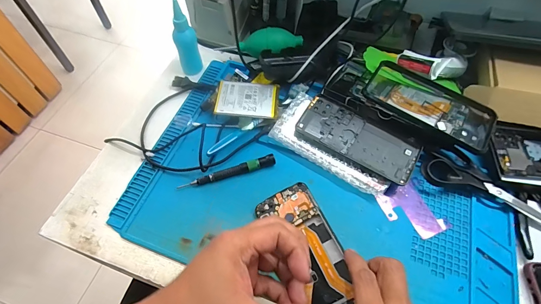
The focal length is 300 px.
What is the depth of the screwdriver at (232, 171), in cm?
40.4
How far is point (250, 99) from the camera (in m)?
0.448
